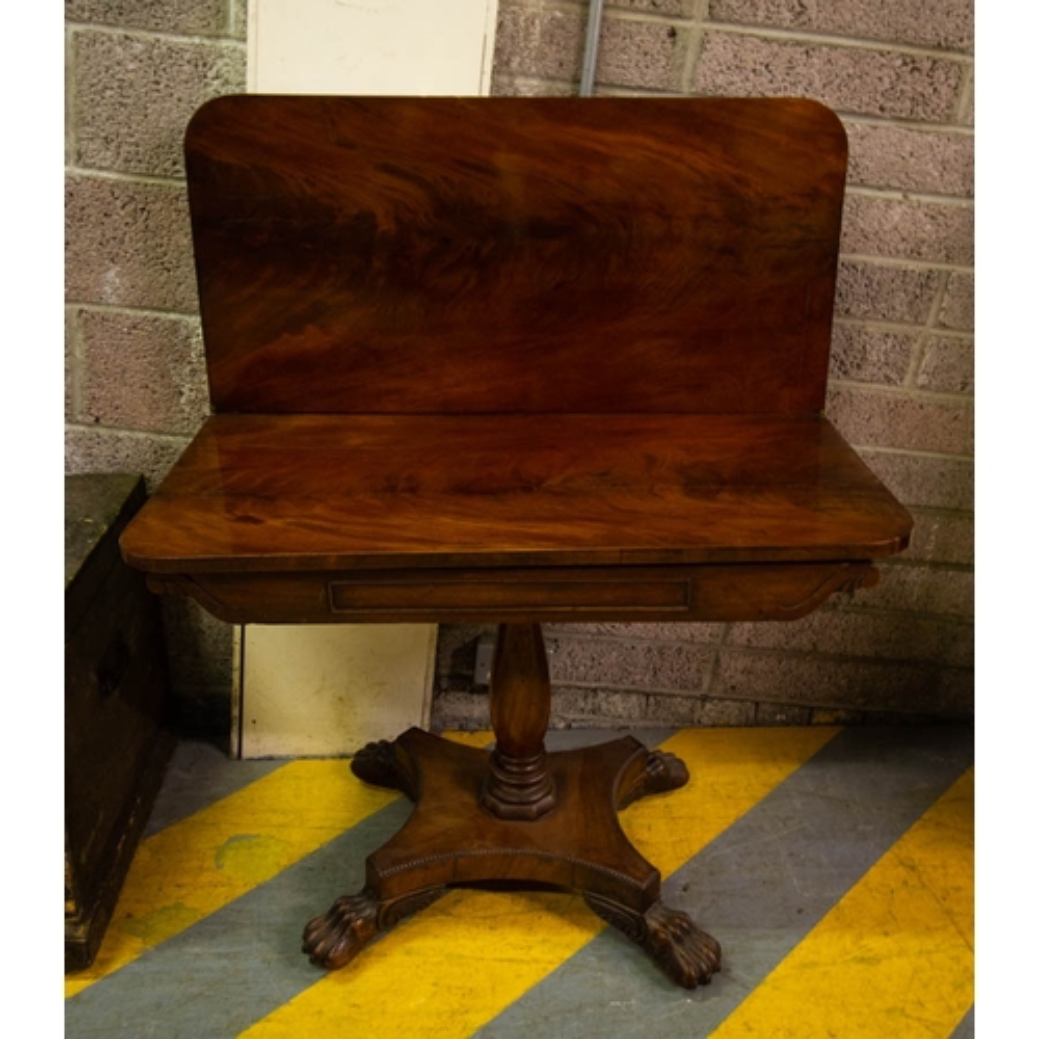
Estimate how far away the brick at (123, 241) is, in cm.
167.8
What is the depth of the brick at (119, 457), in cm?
182.5
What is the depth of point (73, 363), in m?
1.75
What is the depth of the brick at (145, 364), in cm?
176.8
